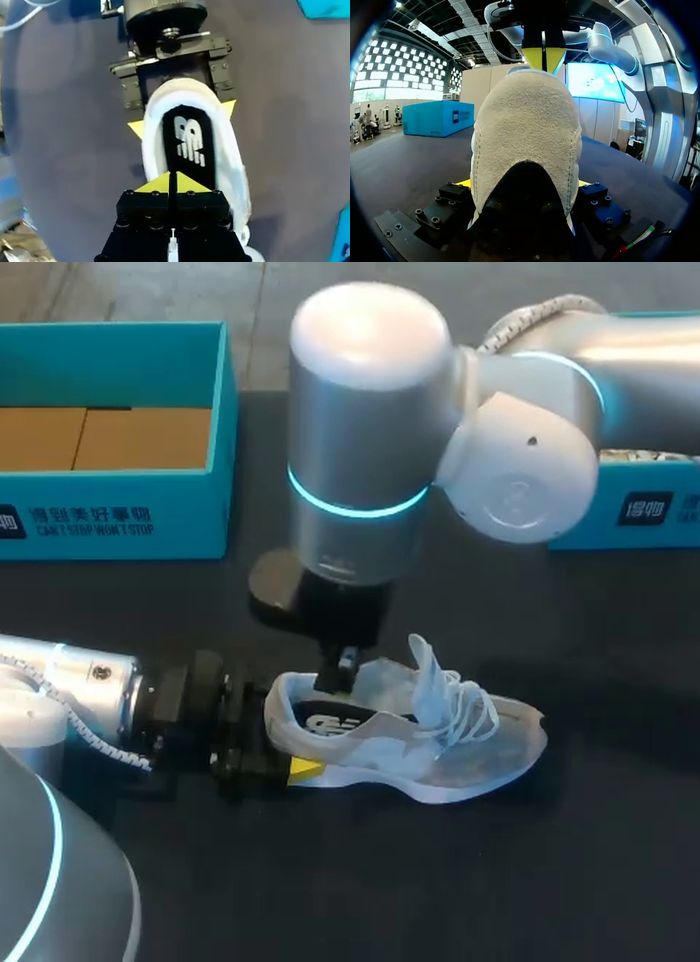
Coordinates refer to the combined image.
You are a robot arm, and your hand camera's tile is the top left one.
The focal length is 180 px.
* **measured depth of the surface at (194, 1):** 0.10 m
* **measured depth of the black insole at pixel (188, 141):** 0.20 m
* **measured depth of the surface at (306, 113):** 0.23 m
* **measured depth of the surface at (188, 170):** 0.20 m
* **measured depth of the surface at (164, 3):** 0.10 m
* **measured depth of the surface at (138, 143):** 0.24 m
